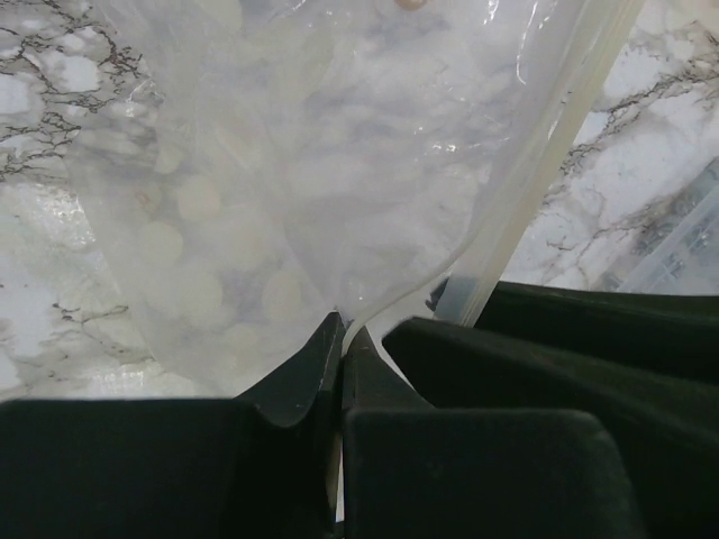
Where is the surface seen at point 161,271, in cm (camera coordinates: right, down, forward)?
(-13.6, -0.3, 29.6)

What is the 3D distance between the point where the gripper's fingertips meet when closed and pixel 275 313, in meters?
0.183

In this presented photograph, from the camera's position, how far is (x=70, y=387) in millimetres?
290

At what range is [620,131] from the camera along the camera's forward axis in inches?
15.21

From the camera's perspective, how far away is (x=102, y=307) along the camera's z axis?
28.9 centimetres

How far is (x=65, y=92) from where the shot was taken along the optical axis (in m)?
0.266

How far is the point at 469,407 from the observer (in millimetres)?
108

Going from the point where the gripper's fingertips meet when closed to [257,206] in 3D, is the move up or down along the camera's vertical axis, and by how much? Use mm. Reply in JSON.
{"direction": "up", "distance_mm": 67}

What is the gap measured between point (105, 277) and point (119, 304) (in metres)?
0.020

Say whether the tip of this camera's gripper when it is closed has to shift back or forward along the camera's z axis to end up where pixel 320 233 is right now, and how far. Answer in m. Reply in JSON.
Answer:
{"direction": "forward", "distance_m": 0.174}

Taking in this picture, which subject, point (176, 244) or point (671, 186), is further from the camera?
point (671, 186)

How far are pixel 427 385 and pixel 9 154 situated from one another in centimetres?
29.1

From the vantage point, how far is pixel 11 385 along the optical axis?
28.0 cm

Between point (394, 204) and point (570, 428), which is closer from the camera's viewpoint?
point (570, 428)

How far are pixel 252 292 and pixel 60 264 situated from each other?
0.122 m

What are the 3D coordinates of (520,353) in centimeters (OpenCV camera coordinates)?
(3.6, 1.8, 9.9)

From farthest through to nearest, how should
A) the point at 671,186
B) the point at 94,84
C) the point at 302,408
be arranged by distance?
the point at 671,186 → the point at 94,84 → the point at 302,408

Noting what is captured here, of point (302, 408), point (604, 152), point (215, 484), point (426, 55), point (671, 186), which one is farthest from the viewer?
point (671, 186)

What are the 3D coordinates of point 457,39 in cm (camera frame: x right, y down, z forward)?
(7.2, -17.9, 33.2)

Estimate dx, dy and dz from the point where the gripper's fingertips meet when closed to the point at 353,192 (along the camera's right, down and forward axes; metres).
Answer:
(0.000, -0.080, 0.177)

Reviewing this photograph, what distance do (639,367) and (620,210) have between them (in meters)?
0.343

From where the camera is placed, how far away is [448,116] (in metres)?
0.339

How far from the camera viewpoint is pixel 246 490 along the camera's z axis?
0.131 feet

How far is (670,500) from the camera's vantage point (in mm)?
80

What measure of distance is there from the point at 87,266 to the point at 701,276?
53.1 centimetres

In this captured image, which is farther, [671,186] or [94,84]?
[671,186]

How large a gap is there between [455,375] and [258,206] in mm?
233
